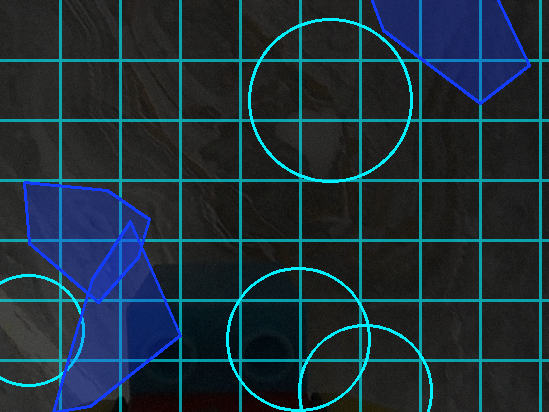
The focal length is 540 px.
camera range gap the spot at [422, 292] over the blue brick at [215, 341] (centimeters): 8.6
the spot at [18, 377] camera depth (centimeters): 16.5
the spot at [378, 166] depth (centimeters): 16.9
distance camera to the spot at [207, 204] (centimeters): 16.5
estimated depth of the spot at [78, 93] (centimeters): 15.6
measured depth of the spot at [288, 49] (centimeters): 16.2
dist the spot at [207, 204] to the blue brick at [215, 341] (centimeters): 7.9
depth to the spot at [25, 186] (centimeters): 15.8
